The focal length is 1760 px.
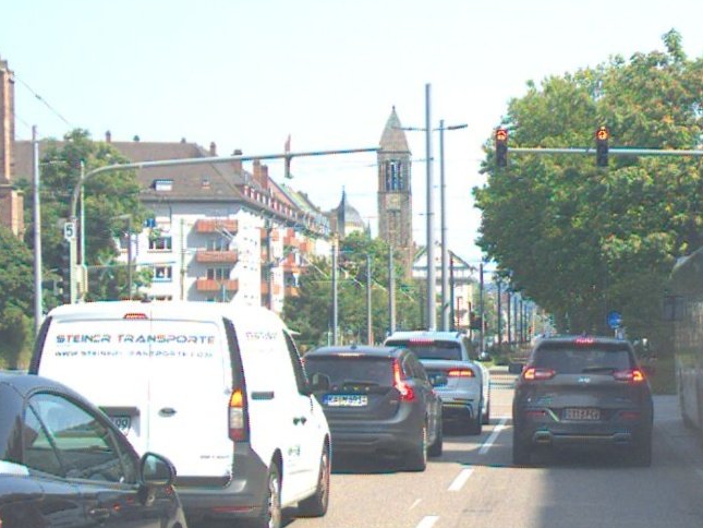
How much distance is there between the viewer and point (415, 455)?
2138cm

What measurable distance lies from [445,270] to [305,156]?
31.6 metres

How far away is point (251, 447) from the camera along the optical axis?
1275 centimetres

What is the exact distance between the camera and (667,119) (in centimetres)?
7849

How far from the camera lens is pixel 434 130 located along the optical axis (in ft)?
202

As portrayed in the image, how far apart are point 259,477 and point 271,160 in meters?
27.8

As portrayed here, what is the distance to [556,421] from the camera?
22067 millimetres

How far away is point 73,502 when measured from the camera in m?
6.06

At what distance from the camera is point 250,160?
40.1 metres

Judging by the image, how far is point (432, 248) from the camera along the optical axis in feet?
201

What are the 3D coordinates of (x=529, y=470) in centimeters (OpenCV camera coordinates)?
(218, 242, 2149)

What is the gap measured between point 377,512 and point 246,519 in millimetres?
3735

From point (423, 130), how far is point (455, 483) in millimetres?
42507

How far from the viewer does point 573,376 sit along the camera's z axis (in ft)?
72.6

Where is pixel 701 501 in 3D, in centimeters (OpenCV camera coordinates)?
(353, 228, 1750)

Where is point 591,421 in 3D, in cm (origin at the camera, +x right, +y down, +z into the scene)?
(301, 189, 2197)
